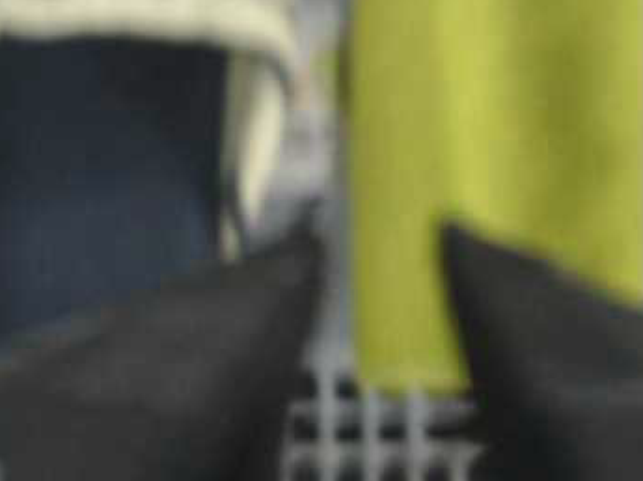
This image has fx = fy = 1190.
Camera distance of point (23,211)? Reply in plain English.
It's 31.6 centimetres away.
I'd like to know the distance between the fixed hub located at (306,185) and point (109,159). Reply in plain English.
I'd need a view that shows the fixed hub, and this one doesn't.
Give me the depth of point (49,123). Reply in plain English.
The depth is 31.6 centimetres.
